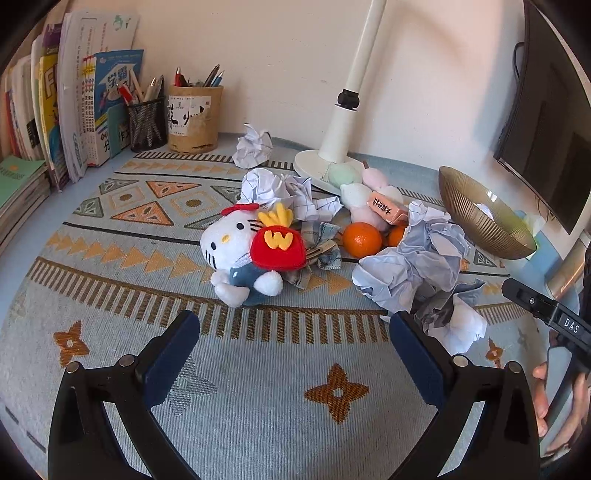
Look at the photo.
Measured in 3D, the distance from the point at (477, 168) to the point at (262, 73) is 0.57 m.
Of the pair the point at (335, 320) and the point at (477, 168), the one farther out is the point at (477, 168).
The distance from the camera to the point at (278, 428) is 0.10 m.
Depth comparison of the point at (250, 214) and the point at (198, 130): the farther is the point at (198, 130).
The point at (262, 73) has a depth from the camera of 0.32 m.
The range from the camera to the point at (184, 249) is 0.19 m.
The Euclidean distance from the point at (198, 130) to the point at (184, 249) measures 0.24 m.
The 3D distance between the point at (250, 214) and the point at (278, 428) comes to 0.15 m.
